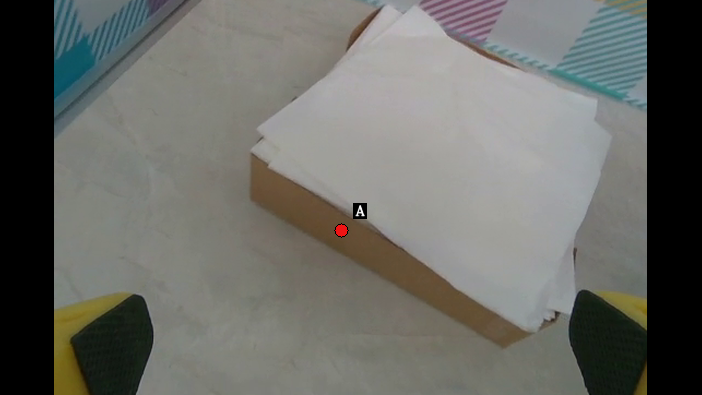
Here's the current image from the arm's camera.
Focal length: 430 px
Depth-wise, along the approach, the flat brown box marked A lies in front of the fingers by 15.6 cm.
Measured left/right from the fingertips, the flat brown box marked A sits 1.0 cm to the left.
